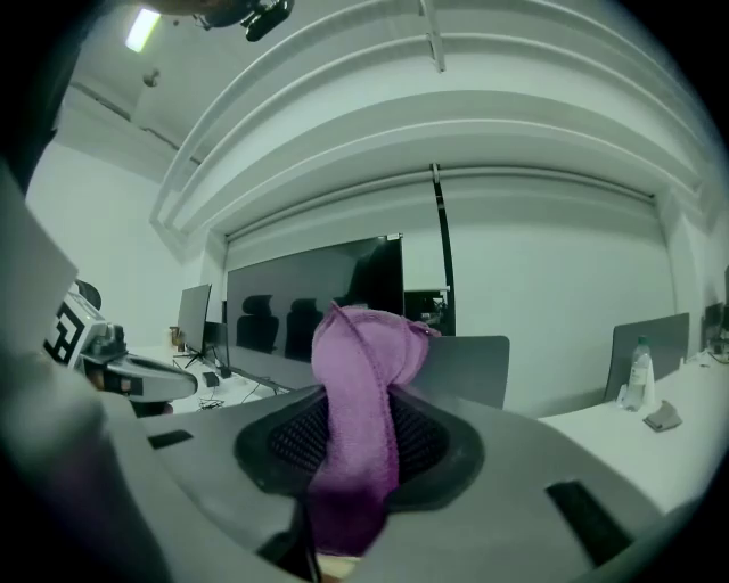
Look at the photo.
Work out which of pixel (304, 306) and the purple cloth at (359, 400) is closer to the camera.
The purple cloth at (359, 400).

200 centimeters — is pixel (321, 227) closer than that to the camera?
Yes.

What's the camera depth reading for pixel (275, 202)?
94.2 centimeters.

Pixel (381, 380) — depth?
9.5 centimeters.

